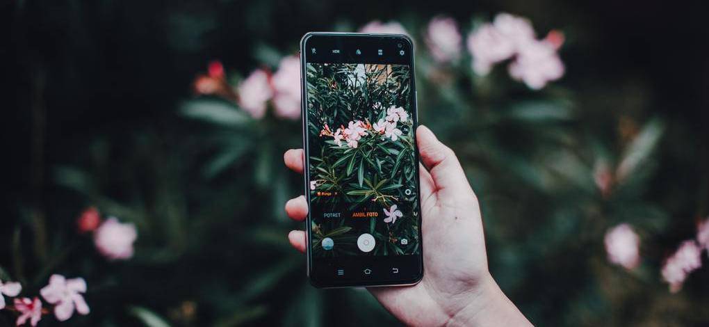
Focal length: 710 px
The smartphone width? Use cm. Answer: 7.5 centimetres
Judging by the image, how wide do you think the phone frame is? Use cm. Answer: 7.6 centimetres
Give the true size of the phone frame along its longest axis. Use cm. Answer: 16.5 centimetres
How long is the smartphone please? Use cm. Answer: 16.8 centimetres
In this picture, how far from the camera is the phone frame? Use cm. Answer: 46.6 centimetres
